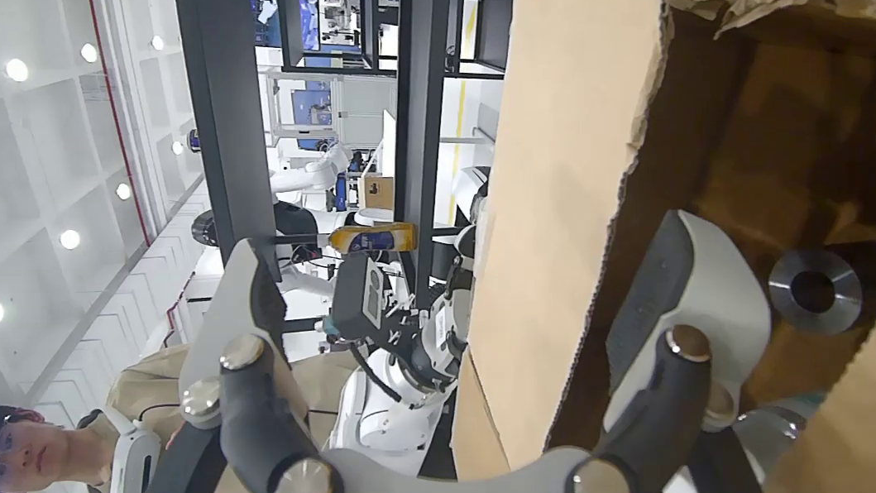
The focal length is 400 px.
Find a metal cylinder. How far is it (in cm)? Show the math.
Location: (815, 289)
Opposite edges: (827, 246), (838, 333)
Size in pixels = sqrt((838 - 827)**2 + (333 - 246)**2) = 88 px
Real size ~ 3.4 cm
Depth = focal length * real size / size in pixels = 400 * 3.4 / 88 = 15.5 cm
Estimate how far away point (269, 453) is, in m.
0.061
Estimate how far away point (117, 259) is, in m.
4.265
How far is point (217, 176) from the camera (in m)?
0.580
